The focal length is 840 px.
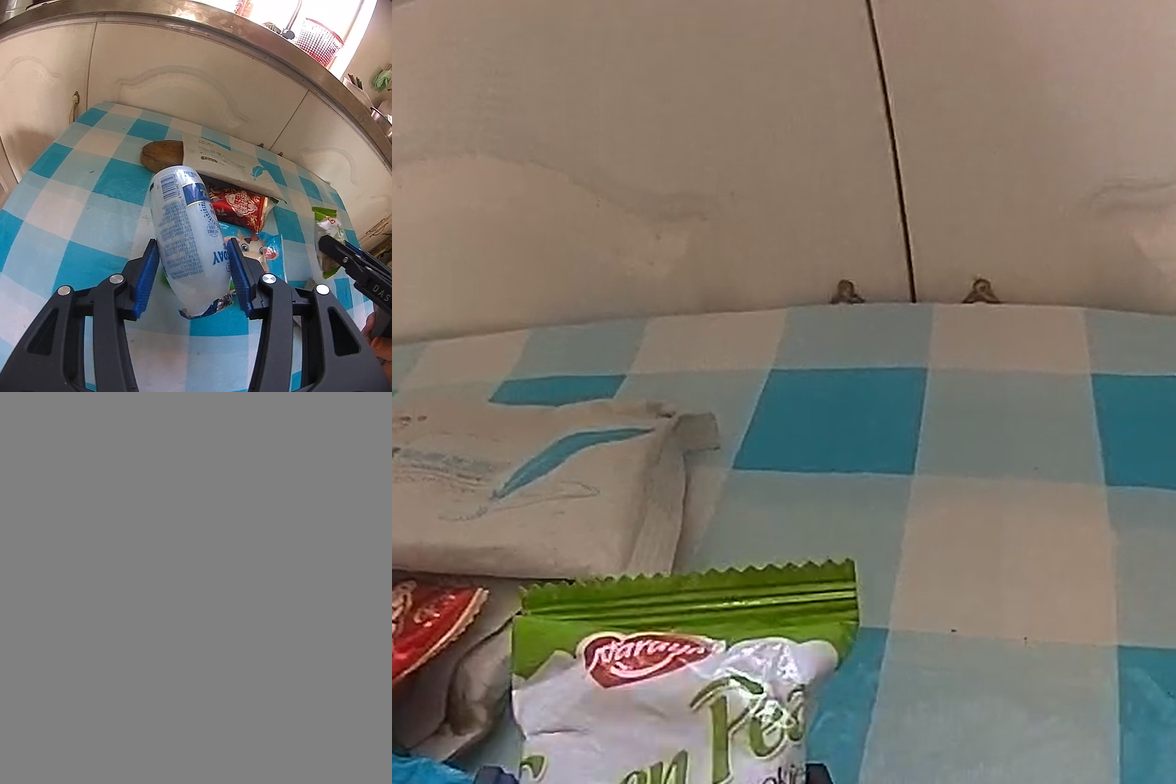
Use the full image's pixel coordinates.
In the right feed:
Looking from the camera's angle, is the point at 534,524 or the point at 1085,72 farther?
the point at 1085,72

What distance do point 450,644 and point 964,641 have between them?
0.122 metres

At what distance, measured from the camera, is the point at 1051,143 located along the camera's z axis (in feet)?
0.910

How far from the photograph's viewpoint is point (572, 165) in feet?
1.056

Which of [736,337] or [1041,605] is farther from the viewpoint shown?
[736,337]

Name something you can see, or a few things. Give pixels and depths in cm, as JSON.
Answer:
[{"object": "green pea cookie packet", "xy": [673, 781], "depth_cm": 9.8}, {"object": "beige tissue pack", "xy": [468, 495], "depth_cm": 21.5}]

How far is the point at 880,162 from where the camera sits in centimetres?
29.8

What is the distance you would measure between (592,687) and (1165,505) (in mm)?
173

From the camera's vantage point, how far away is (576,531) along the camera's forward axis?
0.189m

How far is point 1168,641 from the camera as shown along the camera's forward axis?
0.179 meters

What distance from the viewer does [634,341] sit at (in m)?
0.330

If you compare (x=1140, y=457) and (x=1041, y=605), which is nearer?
(x=1041, y=605)

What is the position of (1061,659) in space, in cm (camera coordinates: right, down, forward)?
(6.6, 5.8, 18.0)

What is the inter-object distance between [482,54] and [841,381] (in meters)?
0.187

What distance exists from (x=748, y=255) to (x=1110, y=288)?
14.0 centimetres

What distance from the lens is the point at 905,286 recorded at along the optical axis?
0.326m

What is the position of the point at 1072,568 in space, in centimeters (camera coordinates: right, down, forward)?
(7.4, 4.2, 20.2)

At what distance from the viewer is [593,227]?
1.107ft
